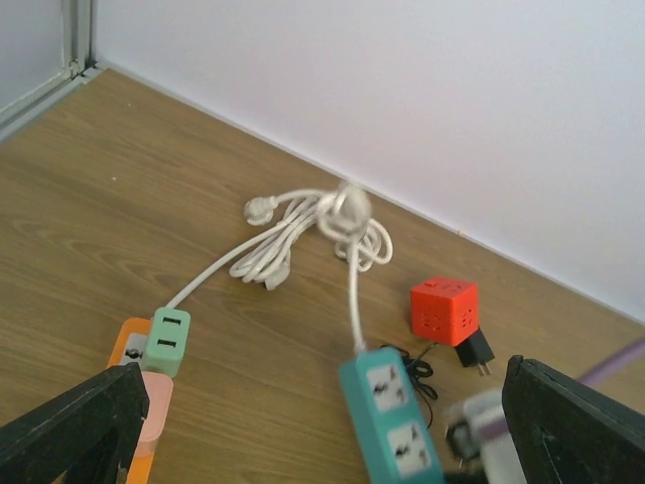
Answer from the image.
Query: If the image gets a direction arrow showing which way the black plug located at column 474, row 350 must move to reach the gripper, does it point right or left?
(a) right
(b) left
Result: b
Query: If the black plug swapped spots with whatever lies at the centre of the frame, would the black plug head left or right?
(a) left
(b) right
Result: a
Query: With y growing downward, would a filter keeping objects whose y is smaller than the y of the black plug keep the teal power strip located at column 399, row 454?
(a) yes
(b) no
Result: b
Query: Suppose a cable pulls the black plug and the teal power strip toward the lens at the same speed. Does the black plug arrive first?
(a) no
(b) yes
Result: a
Query: If grasping right here misses the teal power strip, should the retry be further to the left or right in the camera view?
(a) left
(b) right
Result: b
Query: Which side of the gripper, left or right, faces toward the teal power strip in the camera image?
(a) right
(b) left
Result: a
